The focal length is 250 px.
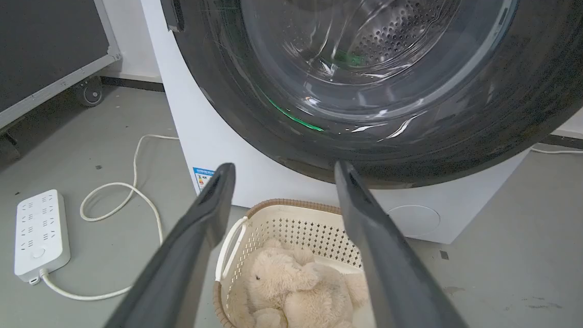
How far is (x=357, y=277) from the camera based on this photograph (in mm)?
463

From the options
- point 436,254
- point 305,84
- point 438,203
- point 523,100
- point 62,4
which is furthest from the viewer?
point 62,4

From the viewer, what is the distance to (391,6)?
32.2 cm

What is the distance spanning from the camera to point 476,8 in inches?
11.25

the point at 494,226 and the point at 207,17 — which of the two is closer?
the point at 207,17

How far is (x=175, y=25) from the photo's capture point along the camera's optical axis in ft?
1.022

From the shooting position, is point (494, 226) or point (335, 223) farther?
point (494, 226)

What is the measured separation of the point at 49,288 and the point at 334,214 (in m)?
0.593

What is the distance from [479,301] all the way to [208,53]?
67.7cm

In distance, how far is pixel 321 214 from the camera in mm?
478

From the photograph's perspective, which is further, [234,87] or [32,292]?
[32,292]

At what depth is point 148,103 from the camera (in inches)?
40.08

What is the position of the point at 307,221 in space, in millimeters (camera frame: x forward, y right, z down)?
(494, 29, 113)

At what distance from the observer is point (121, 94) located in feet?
3.527

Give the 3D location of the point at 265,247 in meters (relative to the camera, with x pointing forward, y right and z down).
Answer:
(0.470, -0.051, 0.155)

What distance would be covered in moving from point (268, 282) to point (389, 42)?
40.8cm

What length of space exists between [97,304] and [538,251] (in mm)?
975

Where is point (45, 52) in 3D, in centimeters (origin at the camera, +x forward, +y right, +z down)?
(73.1, -77.0, -34.9)

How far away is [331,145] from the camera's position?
39.2cm

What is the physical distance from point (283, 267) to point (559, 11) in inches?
17.94

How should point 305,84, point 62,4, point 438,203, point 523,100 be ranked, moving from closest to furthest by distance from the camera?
point 523,100, point 305,84, point 438,203, point 62,4

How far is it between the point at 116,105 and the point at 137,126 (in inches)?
8.58

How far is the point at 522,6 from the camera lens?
240 millimetres
